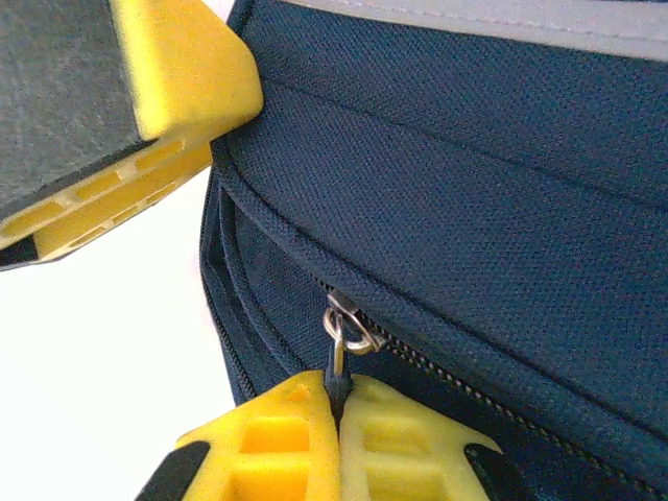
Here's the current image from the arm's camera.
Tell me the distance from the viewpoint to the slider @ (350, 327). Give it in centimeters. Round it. 8 centimeters
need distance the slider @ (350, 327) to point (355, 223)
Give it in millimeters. 21 millimeters
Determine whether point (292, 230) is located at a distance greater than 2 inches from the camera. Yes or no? Yes
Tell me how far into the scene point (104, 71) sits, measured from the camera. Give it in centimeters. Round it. 6 centimeters
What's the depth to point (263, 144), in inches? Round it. 4 inches
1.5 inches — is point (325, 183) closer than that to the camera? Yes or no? No
